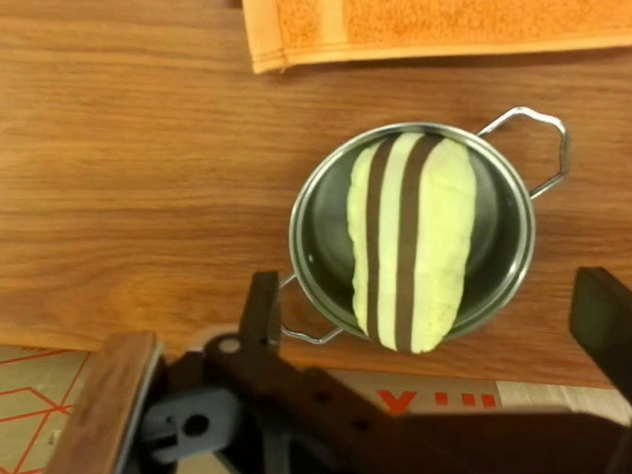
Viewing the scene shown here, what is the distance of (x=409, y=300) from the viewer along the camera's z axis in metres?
0.209

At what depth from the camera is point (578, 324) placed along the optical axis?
157 mm

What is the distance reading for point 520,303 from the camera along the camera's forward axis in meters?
0.263

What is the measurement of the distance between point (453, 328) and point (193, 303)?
131 mm

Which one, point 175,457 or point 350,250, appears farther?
point 350,250

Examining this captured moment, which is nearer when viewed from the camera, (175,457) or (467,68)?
(175,457)

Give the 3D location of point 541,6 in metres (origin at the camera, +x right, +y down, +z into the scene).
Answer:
(0.080, -0.082, 0.188)

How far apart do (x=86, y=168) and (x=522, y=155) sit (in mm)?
199

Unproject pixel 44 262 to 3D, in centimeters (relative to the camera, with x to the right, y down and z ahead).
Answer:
(-13.7, 1.3, 27.8)

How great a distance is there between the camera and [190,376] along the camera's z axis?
0.376 feet

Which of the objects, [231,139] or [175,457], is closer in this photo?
[175,457]

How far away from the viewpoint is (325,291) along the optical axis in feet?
0.778

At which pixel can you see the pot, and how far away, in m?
(500,202), 0.226 m

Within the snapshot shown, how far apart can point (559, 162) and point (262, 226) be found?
0.138m

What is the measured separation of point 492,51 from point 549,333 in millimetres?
146

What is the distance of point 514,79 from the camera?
222 mm

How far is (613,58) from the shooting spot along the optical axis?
0.215 meters

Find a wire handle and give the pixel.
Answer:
(564, 148)

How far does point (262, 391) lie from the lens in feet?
0.312
